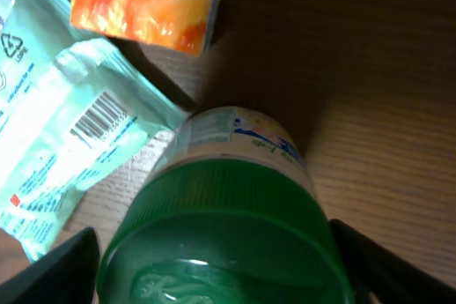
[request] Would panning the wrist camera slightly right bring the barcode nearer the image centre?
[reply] No
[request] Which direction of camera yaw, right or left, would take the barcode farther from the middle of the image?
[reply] Right
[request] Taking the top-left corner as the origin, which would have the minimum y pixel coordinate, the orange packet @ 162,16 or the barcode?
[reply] The orange packet
